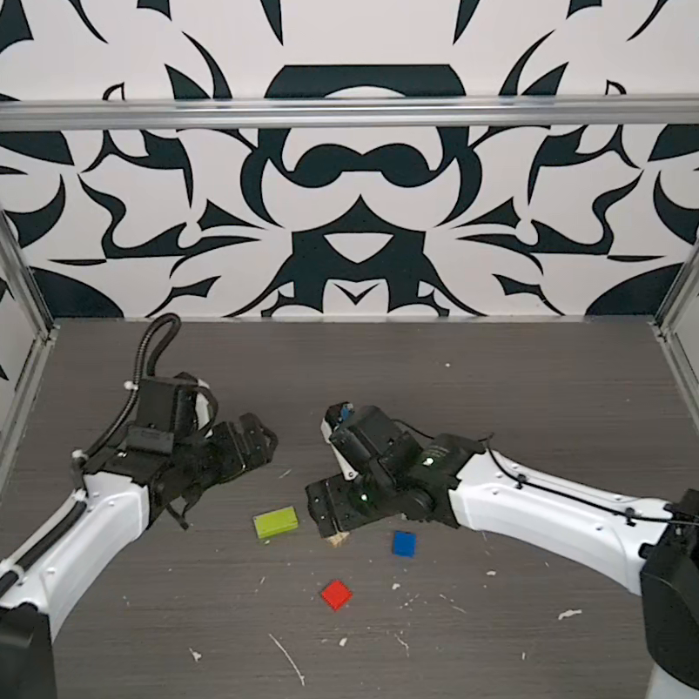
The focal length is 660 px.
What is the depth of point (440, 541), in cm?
94.9
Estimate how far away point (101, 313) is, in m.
1.279
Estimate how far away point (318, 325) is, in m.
1.272
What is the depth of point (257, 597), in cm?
90.5
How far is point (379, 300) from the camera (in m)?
1.250
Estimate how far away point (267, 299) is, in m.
1.247
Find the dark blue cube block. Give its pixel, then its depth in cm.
(407, 544), 94.9 cm
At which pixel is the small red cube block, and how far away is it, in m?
(336, 594), 0.896 m
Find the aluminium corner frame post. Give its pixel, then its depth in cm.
(21, 266), 116.8 cm
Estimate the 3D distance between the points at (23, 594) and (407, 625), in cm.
55.0
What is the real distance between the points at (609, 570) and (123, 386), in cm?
49.4
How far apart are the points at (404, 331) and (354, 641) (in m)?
0.603
